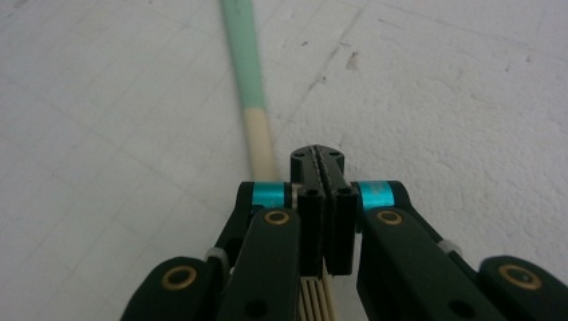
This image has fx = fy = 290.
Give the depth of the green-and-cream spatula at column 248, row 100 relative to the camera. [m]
0.130 m
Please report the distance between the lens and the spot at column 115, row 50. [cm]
15.1 cm
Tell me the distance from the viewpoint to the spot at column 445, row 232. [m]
0.103 m
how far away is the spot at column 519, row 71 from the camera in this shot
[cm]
12.4 cm
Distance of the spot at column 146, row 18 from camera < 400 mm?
Yep
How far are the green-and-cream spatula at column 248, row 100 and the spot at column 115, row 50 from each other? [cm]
8.1 cm
